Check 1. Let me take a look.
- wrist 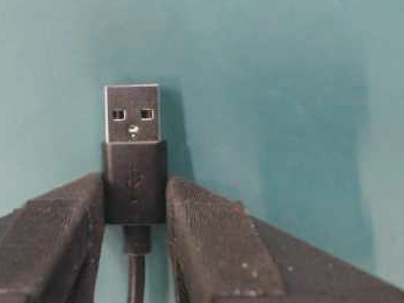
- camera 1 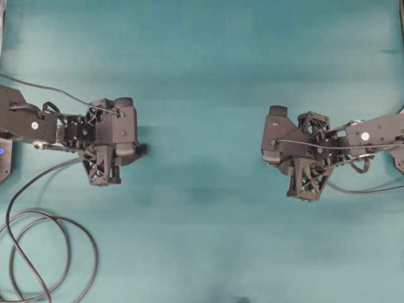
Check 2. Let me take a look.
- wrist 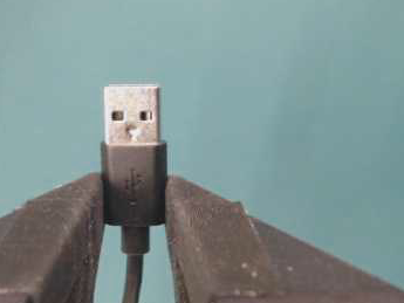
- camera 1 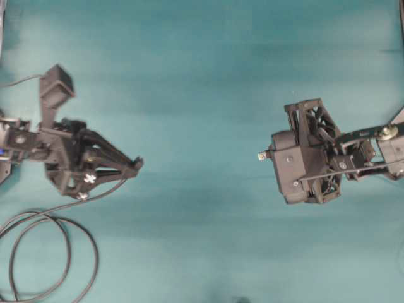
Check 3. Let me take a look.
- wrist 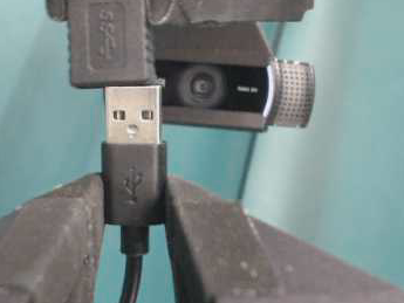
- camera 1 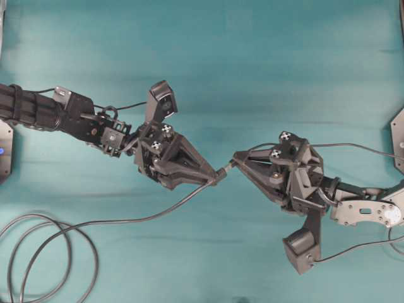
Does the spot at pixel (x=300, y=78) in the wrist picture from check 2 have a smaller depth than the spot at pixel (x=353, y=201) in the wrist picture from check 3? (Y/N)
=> Y
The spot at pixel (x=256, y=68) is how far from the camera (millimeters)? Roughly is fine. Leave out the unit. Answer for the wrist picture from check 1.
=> 150
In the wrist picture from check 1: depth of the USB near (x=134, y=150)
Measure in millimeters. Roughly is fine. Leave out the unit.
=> 161
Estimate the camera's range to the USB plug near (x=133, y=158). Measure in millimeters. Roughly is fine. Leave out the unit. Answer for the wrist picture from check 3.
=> 159
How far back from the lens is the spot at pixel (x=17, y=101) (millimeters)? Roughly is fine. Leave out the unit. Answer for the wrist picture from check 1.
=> 151
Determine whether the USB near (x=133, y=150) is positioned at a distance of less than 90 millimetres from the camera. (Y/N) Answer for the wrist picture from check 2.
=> N
